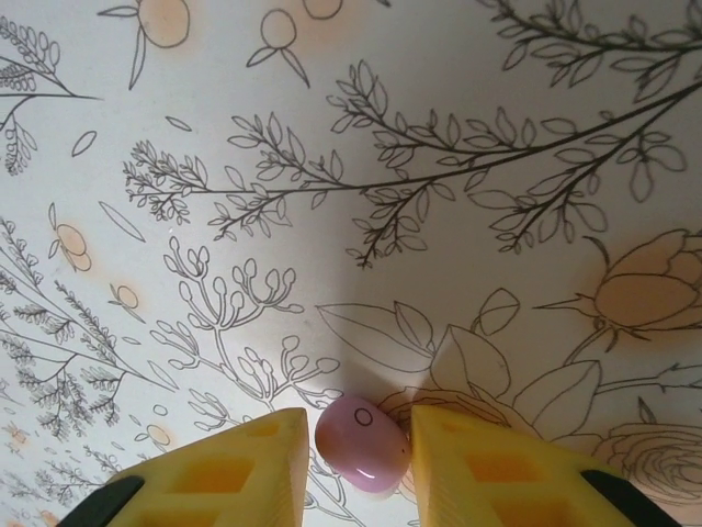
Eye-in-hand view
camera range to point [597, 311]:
0.07 meters.
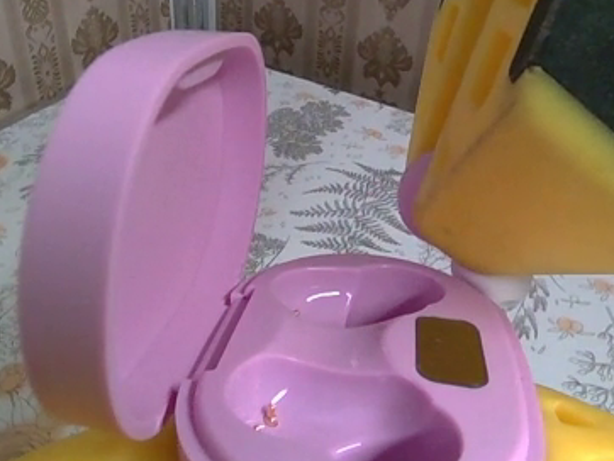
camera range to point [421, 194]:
0.09 meters.
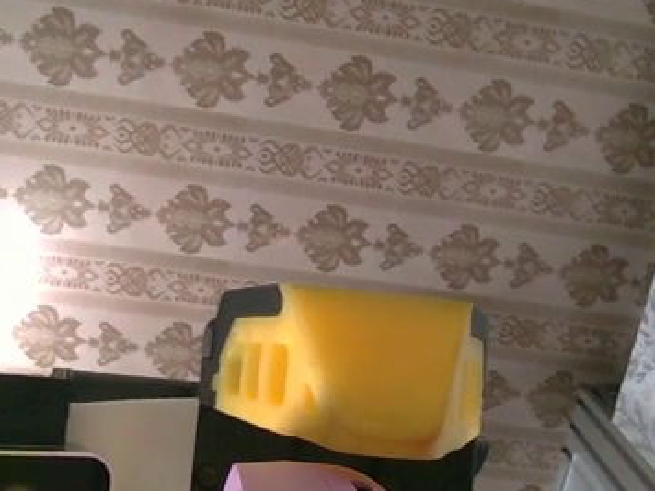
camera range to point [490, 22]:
0.67 meters.
